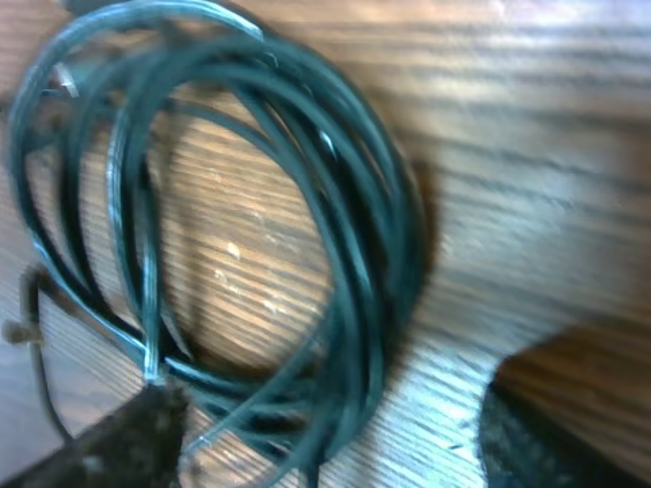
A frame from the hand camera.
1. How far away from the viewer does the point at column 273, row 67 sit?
About 9.8 cm
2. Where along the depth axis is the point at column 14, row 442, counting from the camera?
About 25.7 cm
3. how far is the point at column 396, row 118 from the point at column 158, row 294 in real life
About 9.5 cm
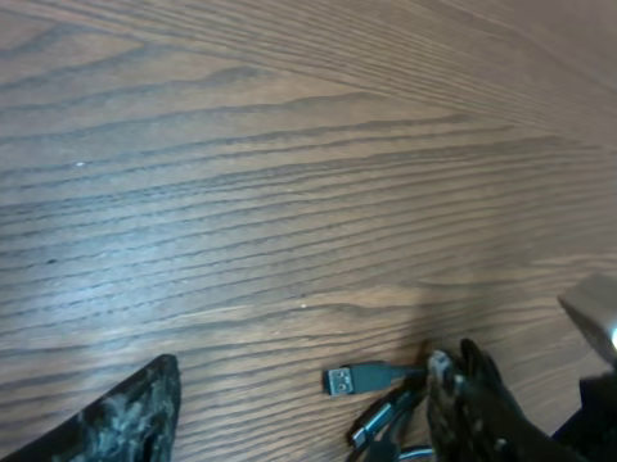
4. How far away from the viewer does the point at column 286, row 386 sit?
About 19.4 cm
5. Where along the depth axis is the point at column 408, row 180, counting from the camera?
About 26.9 cm
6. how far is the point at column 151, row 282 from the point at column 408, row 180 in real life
About 17.2 cm
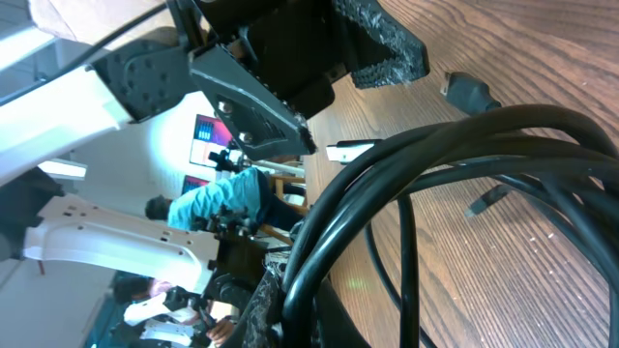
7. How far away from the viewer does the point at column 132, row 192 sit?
About 294.7 cm
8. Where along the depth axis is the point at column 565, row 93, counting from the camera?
About 18.3 cm
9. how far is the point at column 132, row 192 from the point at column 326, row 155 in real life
About 289.8 cm
